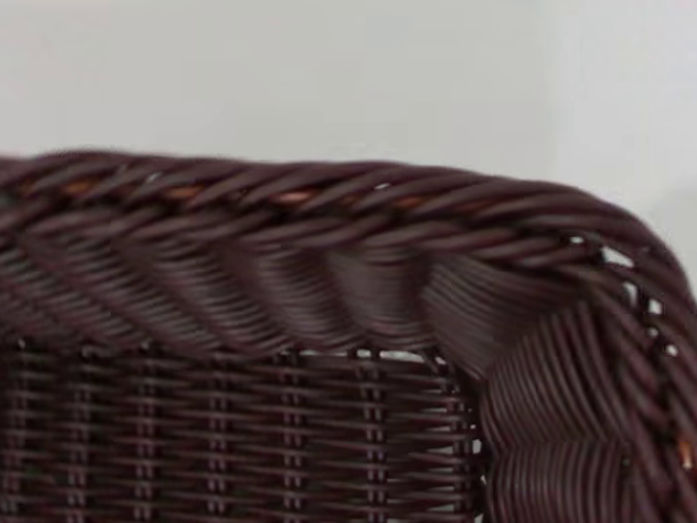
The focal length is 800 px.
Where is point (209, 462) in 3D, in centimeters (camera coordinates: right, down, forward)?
(-5.0, 7.3, 29.7)

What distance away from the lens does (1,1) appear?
1.045ft

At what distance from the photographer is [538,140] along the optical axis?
30.0 centimetres

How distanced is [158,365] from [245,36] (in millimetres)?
128

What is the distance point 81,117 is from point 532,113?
17.1 cm

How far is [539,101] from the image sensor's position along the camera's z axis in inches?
11.84

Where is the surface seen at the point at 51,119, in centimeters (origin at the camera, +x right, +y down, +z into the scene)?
(-11.3, -5.4, 31.3)

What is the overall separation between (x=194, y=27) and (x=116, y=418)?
150 millimetres

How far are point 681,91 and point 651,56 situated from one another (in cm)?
1.7

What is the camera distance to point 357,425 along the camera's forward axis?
0.294 meters

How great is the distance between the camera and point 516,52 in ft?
0.993

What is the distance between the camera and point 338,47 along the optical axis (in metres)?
0.306

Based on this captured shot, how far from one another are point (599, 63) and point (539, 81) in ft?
0.076

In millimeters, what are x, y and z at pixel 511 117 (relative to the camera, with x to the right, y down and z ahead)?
(61, -54, 301)

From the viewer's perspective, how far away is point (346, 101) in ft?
1.002

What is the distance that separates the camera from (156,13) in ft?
1.021

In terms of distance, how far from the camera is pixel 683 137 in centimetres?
29.7

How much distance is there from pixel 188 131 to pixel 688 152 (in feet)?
0.616
